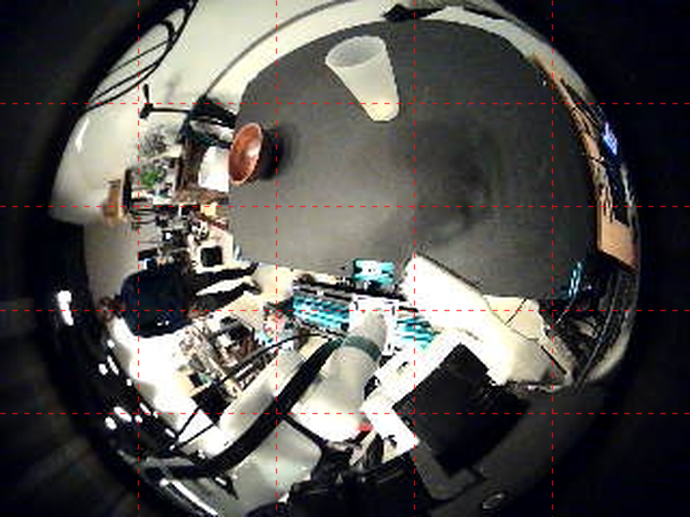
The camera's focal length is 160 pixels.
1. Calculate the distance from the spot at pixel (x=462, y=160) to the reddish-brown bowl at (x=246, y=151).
around 23.7 inches
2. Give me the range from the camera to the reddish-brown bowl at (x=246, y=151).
around 17.2 inches
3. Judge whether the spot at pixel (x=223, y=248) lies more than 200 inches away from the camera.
no
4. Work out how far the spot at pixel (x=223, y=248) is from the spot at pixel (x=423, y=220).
around 111.5 inches
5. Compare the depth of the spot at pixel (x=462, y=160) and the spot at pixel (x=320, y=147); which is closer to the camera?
the spot at pixel (x=462, y=160)
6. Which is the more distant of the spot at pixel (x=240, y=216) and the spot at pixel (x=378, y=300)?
the spot at pixel (x=240, y=216)
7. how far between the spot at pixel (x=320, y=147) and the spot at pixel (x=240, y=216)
around 15.7 inches
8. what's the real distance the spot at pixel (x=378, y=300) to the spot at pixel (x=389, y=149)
around 14.7 inches
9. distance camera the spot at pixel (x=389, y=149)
around 11.8 inches
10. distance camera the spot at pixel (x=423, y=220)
around 11.5 inches
